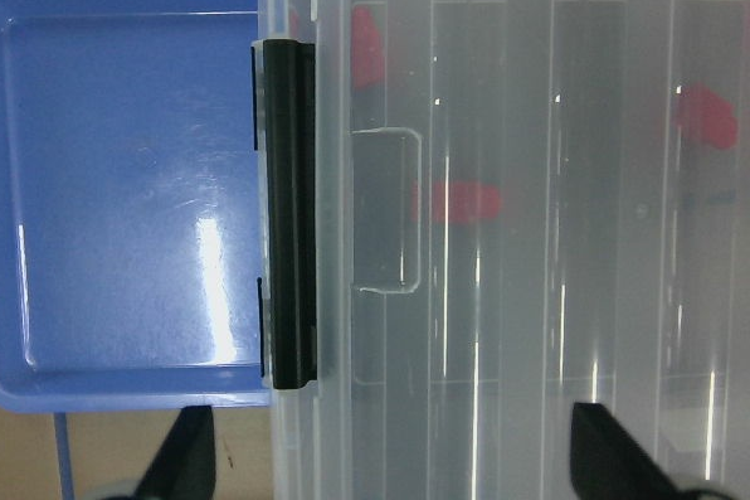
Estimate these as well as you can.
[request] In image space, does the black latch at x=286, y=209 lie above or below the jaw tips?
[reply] Above.
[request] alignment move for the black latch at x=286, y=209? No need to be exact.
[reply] Left: 45 millimeters and up: 38 millimeters.
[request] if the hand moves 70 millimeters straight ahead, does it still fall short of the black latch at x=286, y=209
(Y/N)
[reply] Y.
